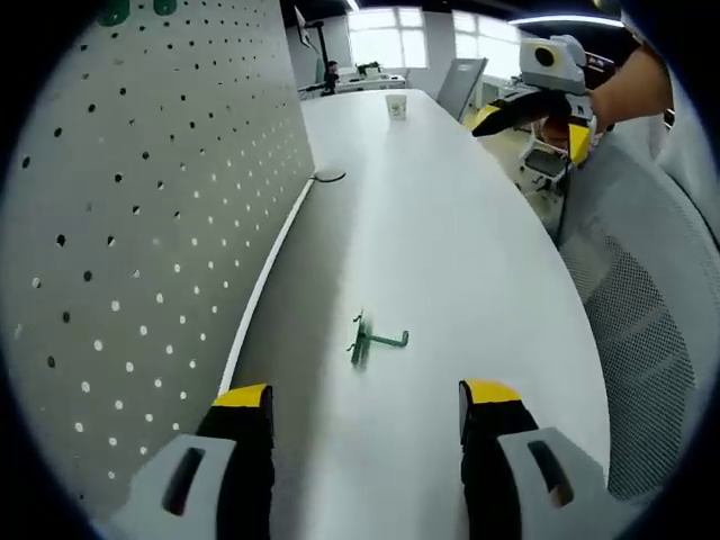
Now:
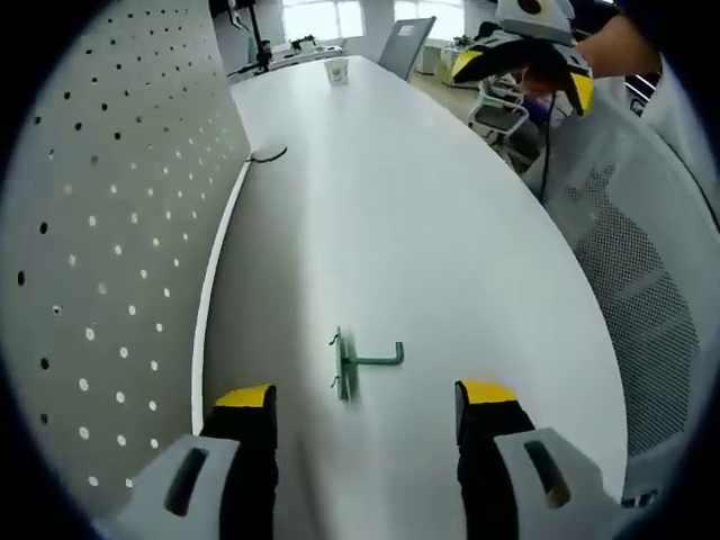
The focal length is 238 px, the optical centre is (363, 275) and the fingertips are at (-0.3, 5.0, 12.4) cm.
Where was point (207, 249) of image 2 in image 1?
[262, 257]
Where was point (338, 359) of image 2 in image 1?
[357, 332]
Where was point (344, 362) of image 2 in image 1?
[361, 335]
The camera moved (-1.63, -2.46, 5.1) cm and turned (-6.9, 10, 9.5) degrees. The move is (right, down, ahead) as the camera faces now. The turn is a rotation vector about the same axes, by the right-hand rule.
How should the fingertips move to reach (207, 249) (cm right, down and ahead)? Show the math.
In image 1: (262, 257)
Lens distortion: too large to triangulate
Depth ≈ 18.4 cm
Right of the camera ≈ -14.3 cm
Down from the camera ≈ -2.4 cm
Offset = (right, down, depth) − fingertips = (-14.3, -2.4, 18.4) − (-0.3, 5.0, 12.4) = (-14.0, -7.4, 6.0) cm
Between the fingers? no
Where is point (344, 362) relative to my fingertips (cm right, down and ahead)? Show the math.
In image 1: (361, 335)
Lens distortion: small
Corrected for the turn = (361, 335) rotated by (6.9, -10, -9.5) degrees = (327, 309)
Parallax in y = 309 − 362 = -53 px
Pixels from centre = 309 − 275 = 34 px
Depth = (focal length × move down − pixels from centre × move ahead) / parallax = (238 × (-2.46) − 34 × 5.1) / (-53) = (-585.48 − 173.4) / (-53) = -758.88 / (-53) = 14.3 cm
Right of the camera ≈ -1.2 cm
Down from the camera ≈ 5.5 cm
Offset = (right, down, depth) − fingertips = (-1.2, 5.5, 14.3) − (-0.3, 5.0, 12.4) = (-0.9, 0.5, 1.9) cm
Between the fingers? no
